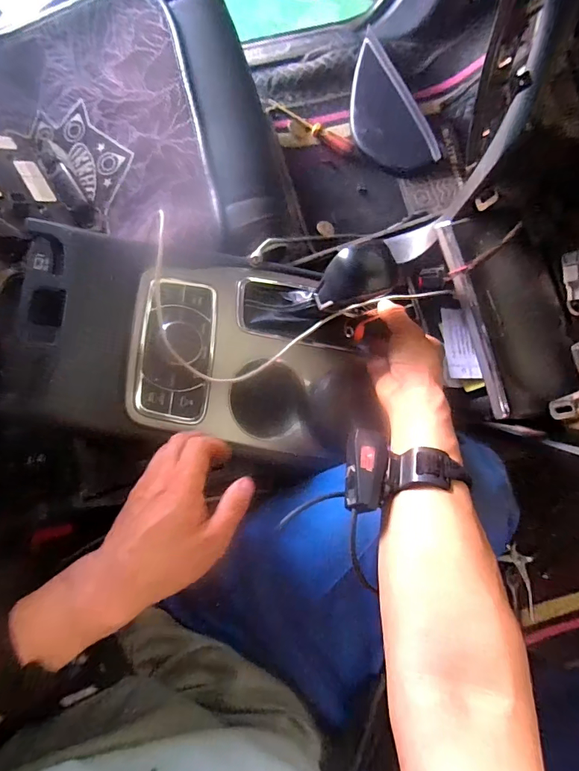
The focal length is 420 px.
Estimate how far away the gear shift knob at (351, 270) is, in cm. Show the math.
Edge pixels: (314, 296), (397, 268)
Actual size ≈ 9.2 cm
Size in the image = √((397 − 314)² + (296 − 268)²) = 88 px
Distance = focal length × actual size / size in the image = 420 × 9.2 / 88 = 43.9 cm
